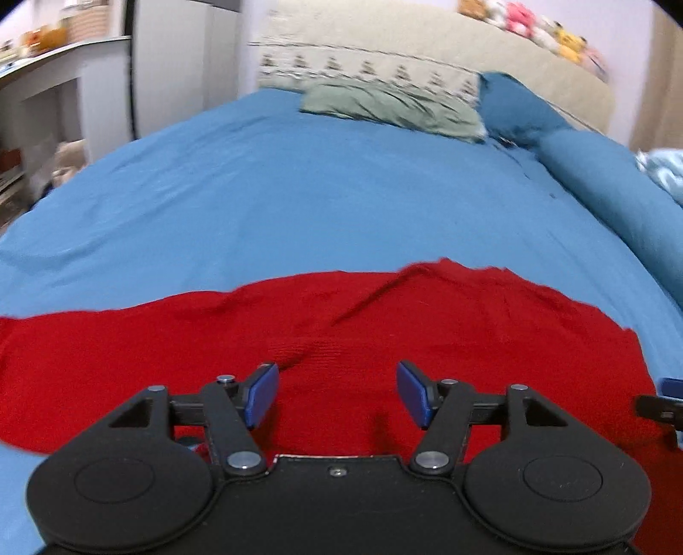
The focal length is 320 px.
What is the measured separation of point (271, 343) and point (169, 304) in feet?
0.329

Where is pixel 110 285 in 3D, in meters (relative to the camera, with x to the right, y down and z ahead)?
(-0.219, -0.012, 0.252)

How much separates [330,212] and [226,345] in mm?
240

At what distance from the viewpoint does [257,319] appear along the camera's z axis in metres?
0.249

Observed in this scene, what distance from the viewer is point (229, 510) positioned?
46 millimetres

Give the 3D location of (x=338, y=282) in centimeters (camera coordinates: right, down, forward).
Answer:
(0.1, -1.5, 29.5)

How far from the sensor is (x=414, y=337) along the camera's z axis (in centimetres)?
25.5

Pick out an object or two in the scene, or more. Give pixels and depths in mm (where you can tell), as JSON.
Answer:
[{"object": "patterned cream cushion", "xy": [367, 64], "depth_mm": 1128}, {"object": "blue bed sheet", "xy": [299, 192], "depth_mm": 437}, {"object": "green pillow", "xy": [393, 106], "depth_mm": 923}, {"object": "blue bolster", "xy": [619, 192]}, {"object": "red knitted garment", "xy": [383, 325], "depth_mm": 263}]

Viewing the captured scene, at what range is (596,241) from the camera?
1.617ft

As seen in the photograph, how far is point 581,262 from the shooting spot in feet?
1.375

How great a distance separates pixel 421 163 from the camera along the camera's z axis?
0.636 m

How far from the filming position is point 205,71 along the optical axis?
3.486 ft

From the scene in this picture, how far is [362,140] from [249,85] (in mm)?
1061

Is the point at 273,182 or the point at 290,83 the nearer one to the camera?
the point at 273,182

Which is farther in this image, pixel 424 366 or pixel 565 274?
pixel 565 274

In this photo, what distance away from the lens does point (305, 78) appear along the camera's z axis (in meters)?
1.198

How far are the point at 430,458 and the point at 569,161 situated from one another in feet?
3.481

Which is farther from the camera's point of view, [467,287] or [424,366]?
[467,287]
